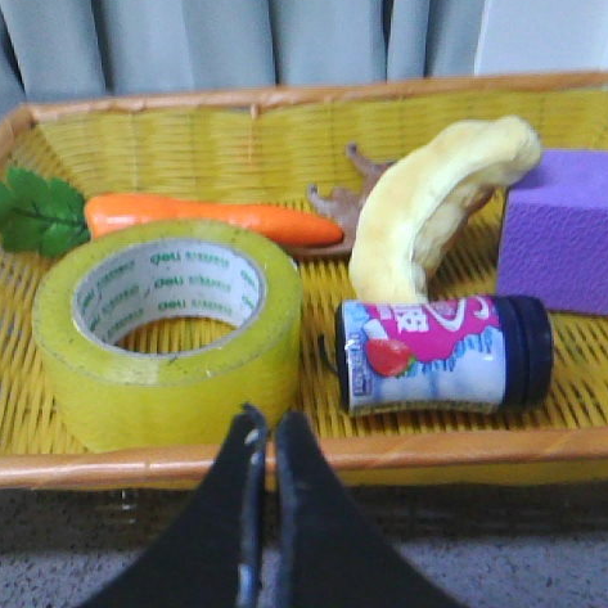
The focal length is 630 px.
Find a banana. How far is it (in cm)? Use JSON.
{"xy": [429, 203], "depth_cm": 30.6}
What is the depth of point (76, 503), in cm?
25.0
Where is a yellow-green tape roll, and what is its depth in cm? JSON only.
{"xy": [169, 328], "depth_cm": 32.2}
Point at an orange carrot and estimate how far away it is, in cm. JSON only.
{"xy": [288, 225], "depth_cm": 34.3}
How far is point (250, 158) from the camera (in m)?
0.405
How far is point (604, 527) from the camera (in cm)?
23.6
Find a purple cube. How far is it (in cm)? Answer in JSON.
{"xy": [571, 228], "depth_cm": 28.8}
